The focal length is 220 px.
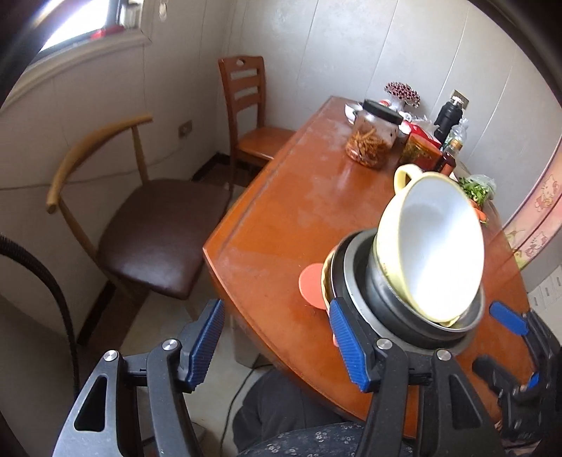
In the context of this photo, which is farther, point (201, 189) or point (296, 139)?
point (201, 189)

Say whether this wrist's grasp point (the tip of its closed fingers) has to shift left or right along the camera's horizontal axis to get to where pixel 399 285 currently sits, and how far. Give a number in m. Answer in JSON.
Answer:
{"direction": "right", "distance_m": 0.076}

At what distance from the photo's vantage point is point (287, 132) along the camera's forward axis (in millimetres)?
1202

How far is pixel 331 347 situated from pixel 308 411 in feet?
0.763

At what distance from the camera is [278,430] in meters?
0.281

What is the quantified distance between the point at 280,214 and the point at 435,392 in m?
0.263

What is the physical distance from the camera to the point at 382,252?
0.439ft

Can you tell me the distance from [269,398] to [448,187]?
0.444 m

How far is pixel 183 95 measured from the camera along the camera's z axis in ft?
2.695

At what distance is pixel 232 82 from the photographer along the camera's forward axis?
770 millimetres

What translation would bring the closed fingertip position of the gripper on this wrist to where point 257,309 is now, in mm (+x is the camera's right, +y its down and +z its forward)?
(-20, 27, 71)

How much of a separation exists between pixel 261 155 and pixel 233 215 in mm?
830

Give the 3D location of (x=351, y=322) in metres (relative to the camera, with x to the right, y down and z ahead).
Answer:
(0.033, 0.035, 0.090)

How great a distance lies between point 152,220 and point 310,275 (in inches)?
24.47

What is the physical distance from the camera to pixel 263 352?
0.652 feet

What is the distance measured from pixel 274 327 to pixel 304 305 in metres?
0.040

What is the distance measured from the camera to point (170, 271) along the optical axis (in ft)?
1.770

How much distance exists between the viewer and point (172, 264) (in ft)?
1.805

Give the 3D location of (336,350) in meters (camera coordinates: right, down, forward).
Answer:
(0.056, 0.102, 0.188)

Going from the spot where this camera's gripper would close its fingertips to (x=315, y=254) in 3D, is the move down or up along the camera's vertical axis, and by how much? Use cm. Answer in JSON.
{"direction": "up", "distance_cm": 2.4}

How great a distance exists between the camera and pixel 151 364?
63 mm

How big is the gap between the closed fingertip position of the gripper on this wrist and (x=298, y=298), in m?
0.091

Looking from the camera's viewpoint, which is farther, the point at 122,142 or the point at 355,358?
the point at 122,142

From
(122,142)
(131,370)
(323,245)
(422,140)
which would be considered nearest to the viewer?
(131,370)

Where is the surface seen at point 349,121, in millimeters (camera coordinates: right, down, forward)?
(238, -417, 611)

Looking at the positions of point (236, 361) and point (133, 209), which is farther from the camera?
point (236, 361)

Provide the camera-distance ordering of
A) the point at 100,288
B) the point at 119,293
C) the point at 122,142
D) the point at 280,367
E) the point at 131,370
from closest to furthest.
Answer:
the point at 131,370
the point at 280,367
the point at 122,142
the point at 100,288
the point at 119,293
